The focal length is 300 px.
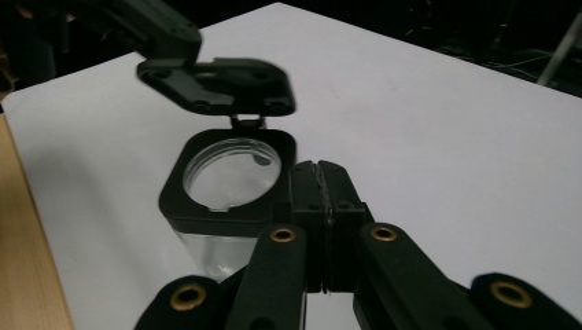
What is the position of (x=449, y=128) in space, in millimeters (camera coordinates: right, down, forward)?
(167, -38, 312)

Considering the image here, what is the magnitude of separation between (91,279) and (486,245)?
11.44 inches

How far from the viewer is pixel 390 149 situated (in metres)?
0.294

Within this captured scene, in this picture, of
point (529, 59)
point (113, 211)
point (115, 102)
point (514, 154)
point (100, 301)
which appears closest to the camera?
point (100, 301)

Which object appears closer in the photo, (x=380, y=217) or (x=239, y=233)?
(x=239, y=233)

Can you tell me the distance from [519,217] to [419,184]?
7.7 centimetres

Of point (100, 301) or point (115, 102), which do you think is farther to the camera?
point (115, 102)

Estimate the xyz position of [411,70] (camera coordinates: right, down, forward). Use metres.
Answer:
(0.161, -0.125, 0.397)

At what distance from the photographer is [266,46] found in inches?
18.28

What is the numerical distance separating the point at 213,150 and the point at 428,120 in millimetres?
245

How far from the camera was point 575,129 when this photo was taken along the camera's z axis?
0.303m

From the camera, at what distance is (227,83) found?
0.498 feet

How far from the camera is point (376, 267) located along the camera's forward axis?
0.061 metres

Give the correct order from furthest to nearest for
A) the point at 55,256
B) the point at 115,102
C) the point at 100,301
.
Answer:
1. the point at 115,102
2. the point at 55,256
3. the point at 100,301

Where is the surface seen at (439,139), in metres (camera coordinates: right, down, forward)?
(0.152, -0.025, 0.302)

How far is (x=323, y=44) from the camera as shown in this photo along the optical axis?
1.504ft

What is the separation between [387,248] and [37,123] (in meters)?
0.432

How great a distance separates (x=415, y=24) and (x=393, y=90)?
1734 millimetres

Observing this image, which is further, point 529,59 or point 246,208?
point 529,59

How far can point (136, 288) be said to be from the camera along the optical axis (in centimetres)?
20.9

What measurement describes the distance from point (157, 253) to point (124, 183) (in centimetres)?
8.9

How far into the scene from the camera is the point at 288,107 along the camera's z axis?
17.6 centimetres

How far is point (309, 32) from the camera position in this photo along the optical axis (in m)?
0.492
